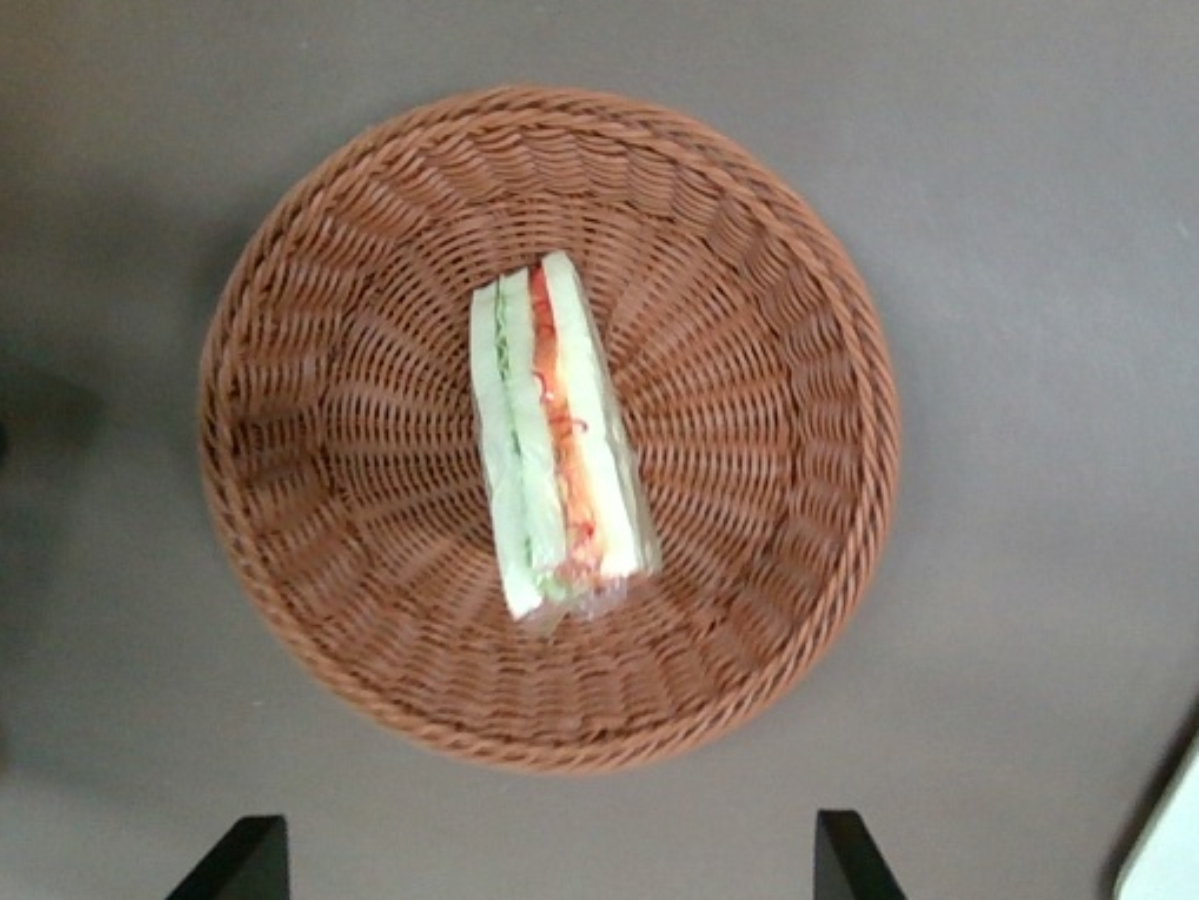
**Question:** What's the actual width across the basket? A rough figure will do.
**Answer:** Approx. 289mm.

**Question:** the depth at the basket? A rough figure will do.
**Answer:** Approx. 400mm.

**Question:** Checking: how far is the sandwich from my camera right now? A rough figure will do.
**Answer:** Approx. 337mm.

